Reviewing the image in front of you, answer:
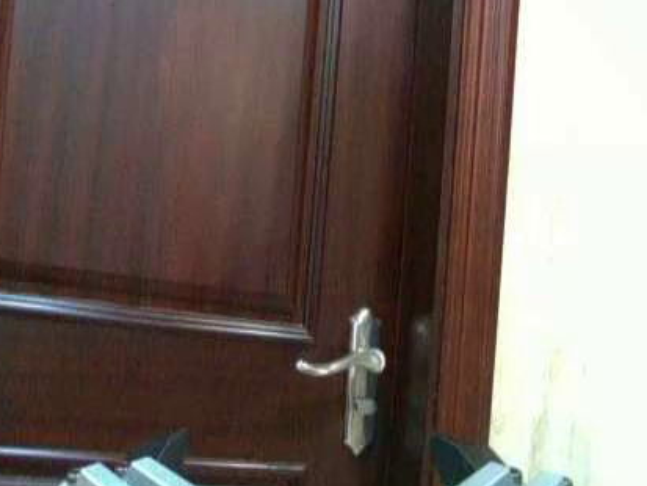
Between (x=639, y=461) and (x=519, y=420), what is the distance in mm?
178

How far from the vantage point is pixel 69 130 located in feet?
1.96

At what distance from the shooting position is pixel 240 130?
65.1cm

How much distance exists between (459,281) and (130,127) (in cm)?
41.6

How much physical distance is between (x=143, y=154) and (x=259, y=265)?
177mm

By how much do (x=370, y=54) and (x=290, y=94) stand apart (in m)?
0.12

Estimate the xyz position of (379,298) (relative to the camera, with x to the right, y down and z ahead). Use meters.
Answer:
(0.070, 0.056, 0.687)

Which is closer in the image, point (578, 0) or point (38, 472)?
point (38, 472)

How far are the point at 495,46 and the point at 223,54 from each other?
329mm

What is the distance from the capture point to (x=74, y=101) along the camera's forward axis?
0.60m

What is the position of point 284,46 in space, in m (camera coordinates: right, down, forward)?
(-0.055, -0.190, 0.668)

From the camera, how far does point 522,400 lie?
0.64m

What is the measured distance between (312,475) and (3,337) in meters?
0.40

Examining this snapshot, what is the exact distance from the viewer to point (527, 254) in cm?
64.6

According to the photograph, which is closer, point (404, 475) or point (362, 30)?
point (404, 475)

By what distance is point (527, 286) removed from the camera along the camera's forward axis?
0.64 meters

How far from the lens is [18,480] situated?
22.30 inches

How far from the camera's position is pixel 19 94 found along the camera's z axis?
1.916ft

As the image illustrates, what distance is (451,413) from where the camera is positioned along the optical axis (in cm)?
58.5

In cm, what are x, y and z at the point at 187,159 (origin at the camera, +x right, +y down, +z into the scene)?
(-17.4, -7.8, 63.3)
